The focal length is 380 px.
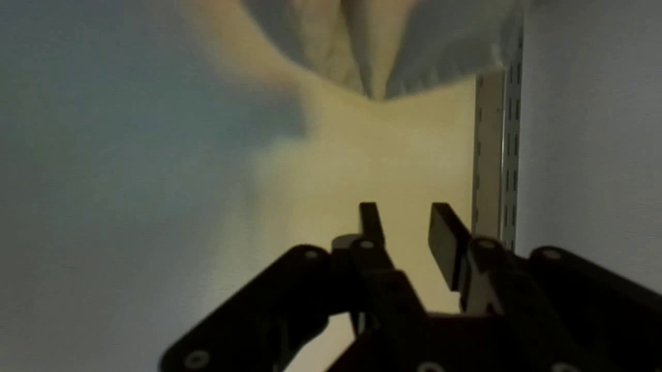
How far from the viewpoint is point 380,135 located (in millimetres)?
314

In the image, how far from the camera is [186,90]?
0.237m

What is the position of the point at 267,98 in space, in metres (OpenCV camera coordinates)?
(-0.046, -0.062, 0.265)

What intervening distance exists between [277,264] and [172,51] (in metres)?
0.175

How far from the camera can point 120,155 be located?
22.5cm

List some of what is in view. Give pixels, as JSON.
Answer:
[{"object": "blurred cloth", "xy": [450, 46]}]

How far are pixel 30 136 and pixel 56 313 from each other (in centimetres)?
10.5

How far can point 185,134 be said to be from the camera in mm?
242

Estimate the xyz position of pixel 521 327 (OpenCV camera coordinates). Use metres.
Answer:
(0.040, 0.030, 0.080)

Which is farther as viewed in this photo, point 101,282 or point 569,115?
point 569,115

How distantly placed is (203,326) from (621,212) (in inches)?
14.18

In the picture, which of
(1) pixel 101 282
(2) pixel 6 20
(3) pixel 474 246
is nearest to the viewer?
(3) pixel 474 246

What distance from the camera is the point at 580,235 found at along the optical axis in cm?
35.1

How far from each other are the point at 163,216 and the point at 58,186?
0.058 m

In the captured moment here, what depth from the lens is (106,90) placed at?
216 mm

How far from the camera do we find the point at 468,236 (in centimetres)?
13.5

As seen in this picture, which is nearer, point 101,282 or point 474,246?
point 474,246

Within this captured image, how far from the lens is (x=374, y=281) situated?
9.8 cm
